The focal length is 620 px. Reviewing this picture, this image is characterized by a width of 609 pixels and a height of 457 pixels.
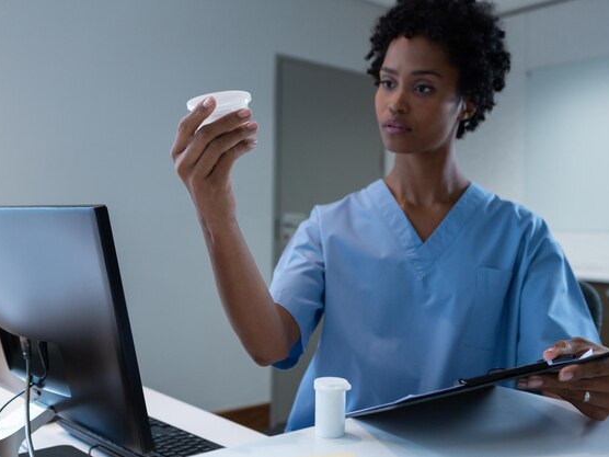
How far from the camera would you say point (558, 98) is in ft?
11.7

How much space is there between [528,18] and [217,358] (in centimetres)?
271

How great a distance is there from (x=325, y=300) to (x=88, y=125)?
75.3 inches

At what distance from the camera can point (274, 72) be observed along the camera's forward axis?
343 cm

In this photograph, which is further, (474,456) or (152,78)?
(152,78)

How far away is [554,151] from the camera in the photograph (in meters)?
3.59

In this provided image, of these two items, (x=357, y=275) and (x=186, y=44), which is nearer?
(x=357, y=275)

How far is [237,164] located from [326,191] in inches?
26.6

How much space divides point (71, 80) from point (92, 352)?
2.27 meters

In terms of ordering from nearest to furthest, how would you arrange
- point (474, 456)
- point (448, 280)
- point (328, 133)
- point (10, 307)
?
point (474, 456) → point (10, 307) → point (448, 280) → point (328, 133)

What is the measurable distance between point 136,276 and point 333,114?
157 cm

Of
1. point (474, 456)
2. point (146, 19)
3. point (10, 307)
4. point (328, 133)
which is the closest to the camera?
point (474, 456)

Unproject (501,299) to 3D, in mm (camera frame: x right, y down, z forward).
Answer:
(380, 138, 1199)

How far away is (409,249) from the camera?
123 cm

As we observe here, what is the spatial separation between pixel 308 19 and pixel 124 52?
119 centimetres

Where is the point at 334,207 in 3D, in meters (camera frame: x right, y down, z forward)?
(0.06, -0.04, 1.33)

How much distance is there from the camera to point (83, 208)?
649 mm

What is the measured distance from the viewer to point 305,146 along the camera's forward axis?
11.8 feet

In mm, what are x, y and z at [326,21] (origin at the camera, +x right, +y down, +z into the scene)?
(134, -1231, 3711)

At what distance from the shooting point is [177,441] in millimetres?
977

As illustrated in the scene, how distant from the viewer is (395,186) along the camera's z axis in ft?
4.43

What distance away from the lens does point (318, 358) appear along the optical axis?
49.3 inches

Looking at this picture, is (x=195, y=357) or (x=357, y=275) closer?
(x=357, y=275)
